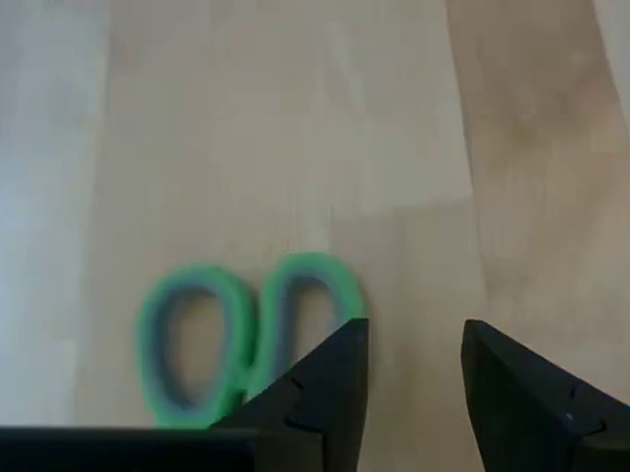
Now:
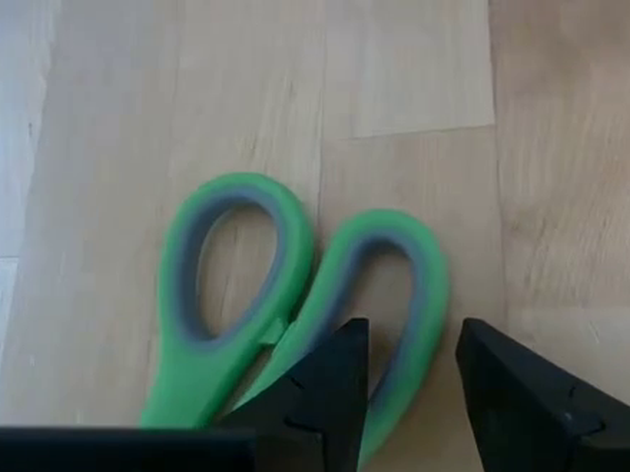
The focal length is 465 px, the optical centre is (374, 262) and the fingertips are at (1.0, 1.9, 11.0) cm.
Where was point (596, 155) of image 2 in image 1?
[559, 218]
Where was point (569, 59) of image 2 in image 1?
[531, 139]
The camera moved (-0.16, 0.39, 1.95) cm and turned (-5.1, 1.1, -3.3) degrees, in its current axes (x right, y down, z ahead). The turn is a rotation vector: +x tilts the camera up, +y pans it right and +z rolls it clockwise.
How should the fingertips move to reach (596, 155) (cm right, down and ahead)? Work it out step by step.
In image 1: (559, 218)
Lens distortion: small
With the camera's turn undone = (559, 218) rotated by (5.1, -1.1, 3.3) degrees = (554, 187)
Parallax in x = 554 − 596 = -42 px
Pixels from centre = 554 − 374 = 180 px
Depth = (focal length × move right − pixels from centre × move ahead) ÷ parallax = (465 × (-0.16) − 180 × 1.95) ÷ (-42) = (-74.4 − 351) ÷ (-42) = -425.4 ÷ (-42) = 10.1 cm
Right of the camera = (x − centre x) × depth ÷ focal length = (596 − 374) × 10.1 ÷ 465 = 4.8 cm
Down from the camera = (y − centre y) × depth ÷ focal length = (155 − 262) × 10.1 ÷ 465 = -2.3 cm
Offset = (right, down, depth) − fingertips = (4.8, -2.3, 10.1) − (1.0, 1.9, 11.0) = (3.8, -4.2, -0.9) cm
Would closing now pinch that exact spot? no
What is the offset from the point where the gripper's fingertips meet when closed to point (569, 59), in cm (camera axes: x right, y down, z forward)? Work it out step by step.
In image 1: (531, 139)
Lens distortion: small
With the camera's turn undone = (531, 139) rotated by (5.1, -1.1, 3.3) degrees = (533, 104)
Parallax in y = 104 − 59 = 45 px
Pixels from centre = 104 − 262 = -158 px
Depth = (focal length × move down − pixels from centre × move ahead) ÷ parallax = (465 × 0.39 − (-158) × 1.95) ÷ 45 = (181.35 − (-308.1)) ÷ 45 = 489.45 ÷ 45 = 10.9 cm
Right of the camera = (x − centre x) × depth ÷ focal length = (569 − 374) × 10.9 ÷ 465 = 4.6 cm
Down from the camera = (y − centre y) × depth ÷ focal length = (59 − 262) × 10.9 ÷ 465 = -4.8 cm
Offset = (right, down, depth) − fingertips = (4.6, -4.8, 10.9) − (1.0, 1.9, 11.0) = (3.6, -6.7, -0.1) cm
Would closing now pinch that exact spot? no
